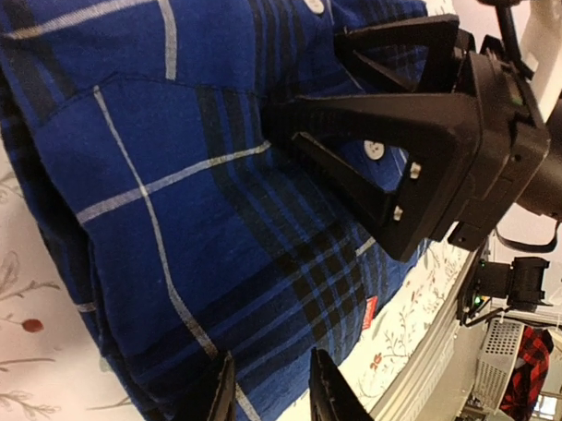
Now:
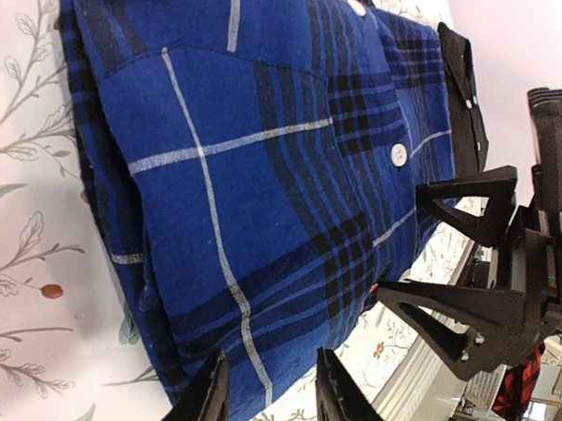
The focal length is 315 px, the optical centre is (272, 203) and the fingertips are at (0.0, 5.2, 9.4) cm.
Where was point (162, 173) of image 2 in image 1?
[111, 218]
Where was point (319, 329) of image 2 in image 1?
[306, 354]
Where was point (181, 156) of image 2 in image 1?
[126, 198]
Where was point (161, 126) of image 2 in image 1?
[103, 170]
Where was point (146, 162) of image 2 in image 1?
[93, 209]
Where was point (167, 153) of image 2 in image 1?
[113, 197]
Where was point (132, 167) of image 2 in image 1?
[80, 216]
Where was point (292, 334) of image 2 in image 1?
[277, 365]
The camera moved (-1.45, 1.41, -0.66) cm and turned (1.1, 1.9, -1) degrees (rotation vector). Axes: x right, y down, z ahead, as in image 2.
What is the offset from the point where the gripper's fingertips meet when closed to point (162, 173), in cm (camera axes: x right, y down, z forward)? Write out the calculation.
Match in image 1: (111, 218)
Lens distortion: too large to triangulate
Depth ≈ 8.6 cm
Right of the camera = (x - centre x) · depth / focal length = (162 - 272) · 8.6 / 315 = -3.0 cm
Down from the camera = (y - centre y) · depth / focal length = (173 - 203) · 8.6 / 315 = -0.8 cm
From the fingertips = (right, down, depth) - fingertips = (-3.0, -0.8, 8.6) - (0.0, 5.2, 9.4) = (-3.0, -6.0, -0.8) cm
Is that point where the fingertips would close? no
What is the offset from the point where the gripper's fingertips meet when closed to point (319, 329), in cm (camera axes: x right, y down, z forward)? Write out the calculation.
Match in image 1: (306, 354)
Lens distortion: too large to triangulate
Depth ≈ 13.2 cm
Right of the camera ≈ 2.1 cm
Down from the camera ≈ 5.6 cm
From the fingertips = (right, down, depth) - fingertips = (2.1, 5.6, 13.2) - (0.0, 5.2, 9.4) = (2.1, 0.4, 3.8) cm
Is that point where the fingertips would close? no
